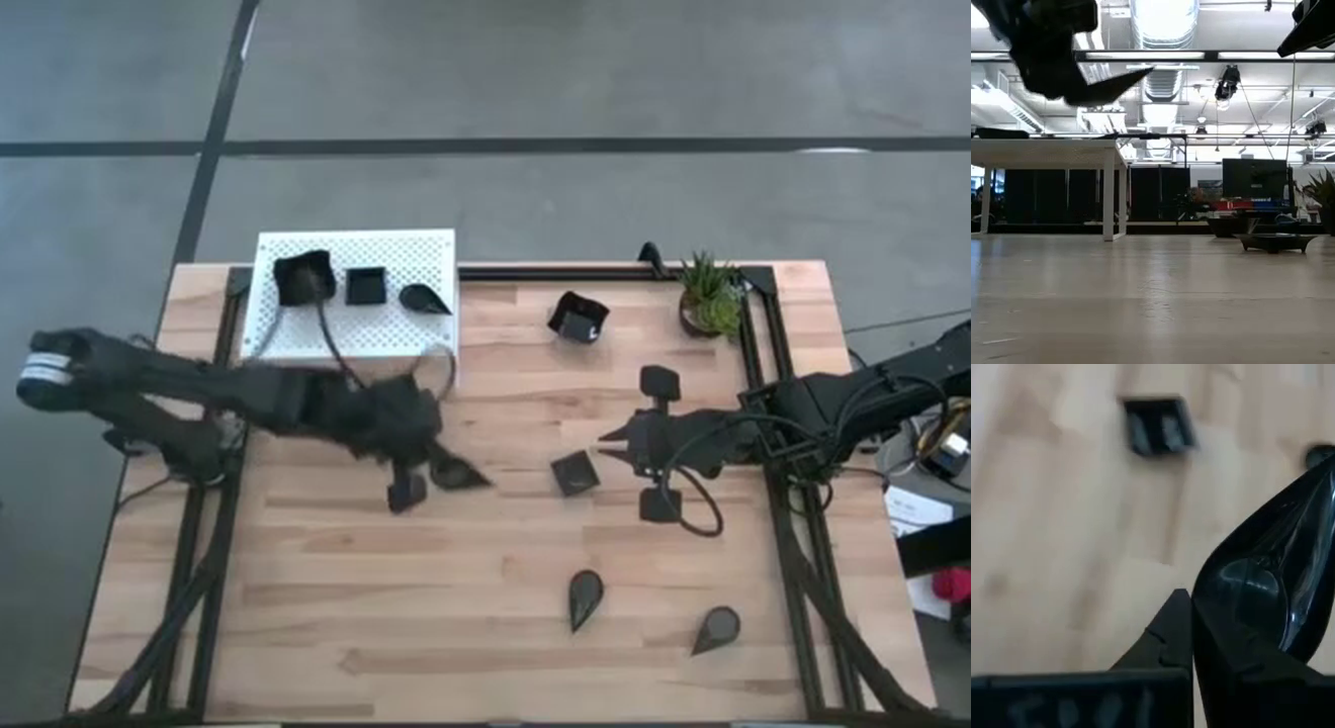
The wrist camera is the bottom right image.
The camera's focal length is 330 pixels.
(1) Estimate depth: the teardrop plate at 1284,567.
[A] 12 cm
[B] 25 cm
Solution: A
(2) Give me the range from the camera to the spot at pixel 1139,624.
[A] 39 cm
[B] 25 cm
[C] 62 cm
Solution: B
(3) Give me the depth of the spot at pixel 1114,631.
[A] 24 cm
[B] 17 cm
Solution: A
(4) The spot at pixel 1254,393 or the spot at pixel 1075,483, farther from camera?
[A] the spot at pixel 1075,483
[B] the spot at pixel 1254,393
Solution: B
